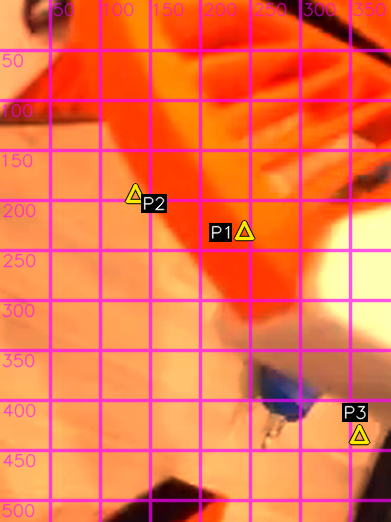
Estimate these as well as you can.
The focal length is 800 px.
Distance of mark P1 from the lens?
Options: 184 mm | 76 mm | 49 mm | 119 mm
119 mm
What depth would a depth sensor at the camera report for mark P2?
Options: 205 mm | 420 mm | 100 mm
420 mm
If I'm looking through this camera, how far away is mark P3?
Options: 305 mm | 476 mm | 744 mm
744 mm
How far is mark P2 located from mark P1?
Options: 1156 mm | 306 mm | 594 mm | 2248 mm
306 mm
